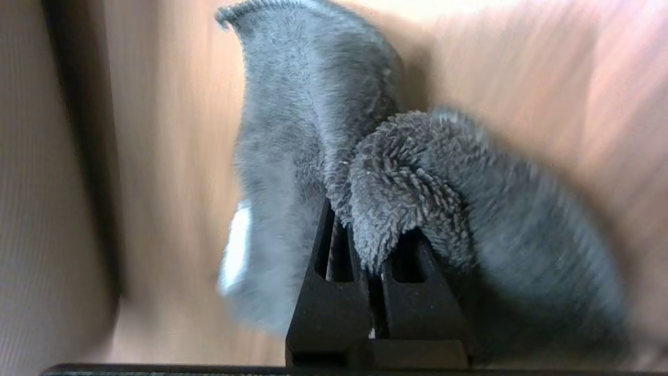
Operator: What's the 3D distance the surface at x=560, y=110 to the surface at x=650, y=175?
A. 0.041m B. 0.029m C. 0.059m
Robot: B. 0.029m
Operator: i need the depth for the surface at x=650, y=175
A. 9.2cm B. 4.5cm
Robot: A. 9.2cm
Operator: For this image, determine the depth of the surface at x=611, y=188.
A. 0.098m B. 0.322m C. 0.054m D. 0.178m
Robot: A. 0.098m
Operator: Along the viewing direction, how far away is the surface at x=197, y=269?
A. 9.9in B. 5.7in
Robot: A. 9.9in
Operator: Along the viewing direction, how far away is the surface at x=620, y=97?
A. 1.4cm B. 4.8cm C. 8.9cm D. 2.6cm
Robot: C. 8.9cm
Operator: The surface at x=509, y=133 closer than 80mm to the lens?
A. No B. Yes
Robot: A. No
